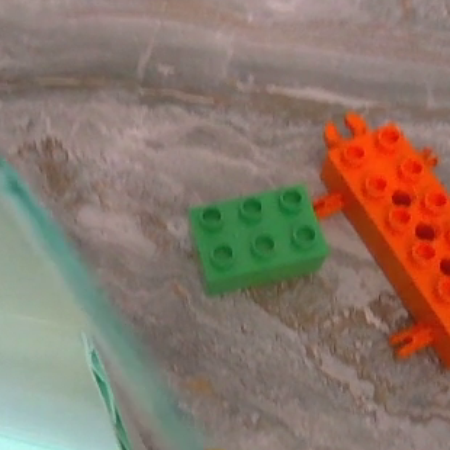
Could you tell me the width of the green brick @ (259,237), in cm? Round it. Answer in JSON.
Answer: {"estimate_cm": 5}
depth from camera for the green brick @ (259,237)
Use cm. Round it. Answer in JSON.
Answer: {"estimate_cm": 21}
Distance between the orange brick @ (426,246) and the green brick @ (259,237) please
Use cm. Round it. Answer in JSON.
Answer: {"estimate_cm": 6}
